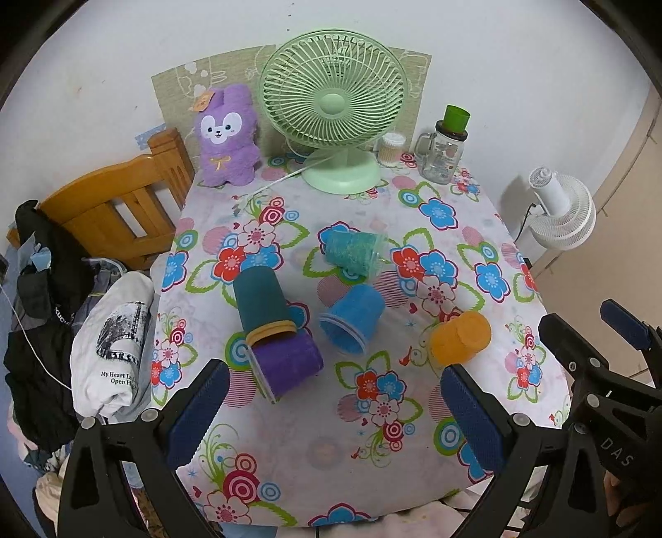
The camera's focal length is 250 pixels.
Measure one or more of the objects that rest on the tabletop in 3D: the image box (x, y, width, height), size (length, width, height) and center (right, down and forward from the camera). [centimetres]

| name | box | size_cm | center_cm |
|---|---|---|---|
| orange cup | [430, 311, 61, 56] | [5.9, 5.4, 8.1] | [16.8, 9.7, 30.0] |
| blue plastic cup | [319, 284, 66, 70] | [7.6, 6.7, 7.4] | [3.2, 6.1, 32.2] |
| teal glitter cup | [325, 230, 61, 50] | [8.5, 6.8, 7.3] | [3.6, -2.3, 37.7] |

